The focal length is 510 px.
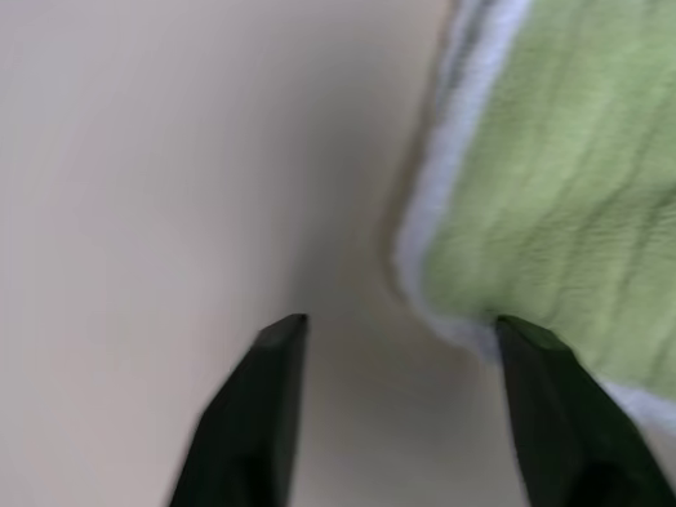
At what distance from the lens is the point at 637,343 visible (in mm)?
143

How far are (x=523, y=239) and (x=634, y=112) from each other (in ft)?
0.15

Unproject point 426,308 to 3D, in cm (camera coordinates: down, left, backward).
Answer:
(1.8, -2.9, -16.6)

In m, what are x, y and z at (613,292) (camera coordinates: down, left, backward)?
(0.011, -0.079, -0.142)

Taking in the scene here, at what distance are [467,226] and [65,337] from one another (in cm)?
17.8

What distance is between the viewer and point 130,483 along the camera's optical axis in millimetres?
220

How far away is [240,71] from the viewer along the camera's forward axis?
0.595 feet

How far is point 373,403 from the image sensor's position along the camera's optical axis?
0.18 meters

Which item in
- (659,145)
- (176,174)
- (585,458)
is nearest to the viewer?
(585,458)

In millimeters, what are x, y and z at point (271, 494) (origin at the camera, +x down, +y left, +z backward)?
(39, 11, -80)

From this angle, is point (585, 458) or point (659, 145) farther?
point (659, 145)

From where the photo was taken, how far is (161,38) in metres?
0.19

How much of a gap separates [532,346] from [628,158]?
0.07m

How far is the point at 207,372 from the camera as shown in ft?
0.66

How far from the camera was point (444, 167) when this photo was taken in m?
0.16

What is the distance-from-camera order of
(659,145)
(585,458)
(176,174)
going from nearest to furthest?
(585,458)
(659,145)
(176,174)

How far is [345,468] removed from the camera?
18.6 centimetres

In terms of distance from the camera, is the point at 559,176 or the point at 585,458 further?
the point at 559,176

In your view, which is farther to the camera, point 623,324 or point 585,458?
point 623,324

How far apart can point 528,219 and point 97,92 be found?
16.7 centimetres

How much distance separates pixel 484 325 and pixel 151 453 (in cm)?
15.1

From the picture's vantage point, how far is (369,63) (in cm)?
16.6

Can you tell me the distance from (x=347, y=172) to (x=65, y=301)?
13.8 centimetres
